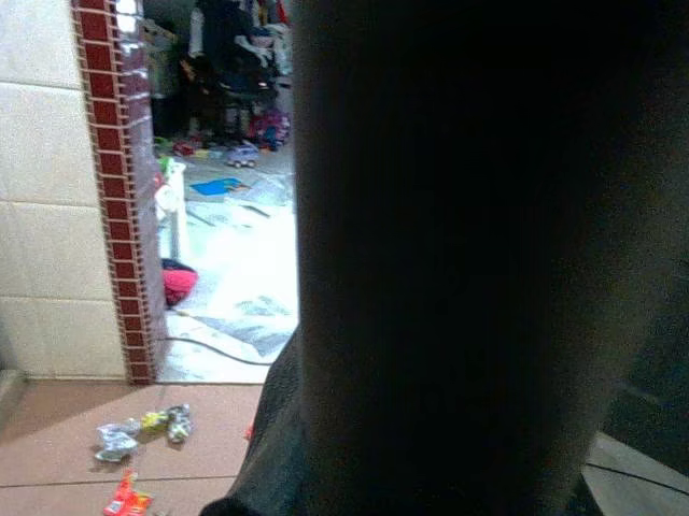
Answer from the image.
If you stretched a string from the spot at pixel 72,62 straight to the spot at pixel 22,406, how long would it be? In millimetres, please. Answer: roughly 769 mm
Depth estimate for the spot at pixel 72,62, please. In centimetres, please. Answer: Roughly 76.4 cm from the viewpoint.
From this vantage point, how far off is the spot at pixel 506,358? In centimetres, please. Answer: Maybe 6.2 cm.
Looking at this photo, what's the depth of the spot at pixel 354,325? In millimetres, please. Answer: 66 mm.
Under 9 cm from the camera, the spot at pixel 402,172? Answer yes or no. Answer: yes
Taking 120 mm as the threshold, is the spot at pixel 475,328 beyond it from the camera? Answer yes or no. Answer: no
